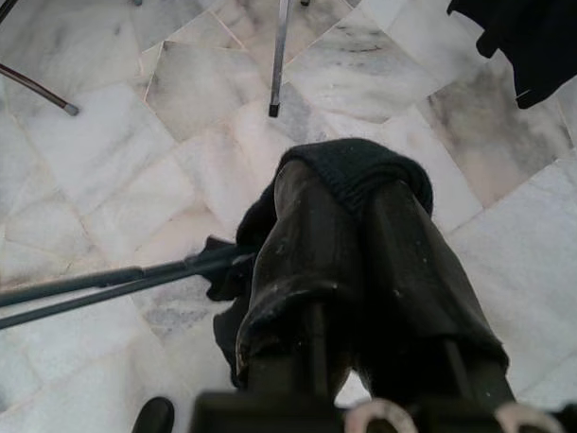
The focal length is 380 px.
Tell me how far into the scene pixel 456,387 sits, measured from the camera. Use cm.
7.9 centimeters
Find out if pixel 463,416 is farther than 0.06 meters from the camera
Yep
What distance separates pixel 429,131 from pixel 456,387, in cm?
96.6 centimeters
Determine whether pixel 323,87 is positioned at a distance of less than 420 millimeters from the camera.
Nope
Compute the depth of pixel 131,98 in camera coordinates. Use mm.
1006 millimeters
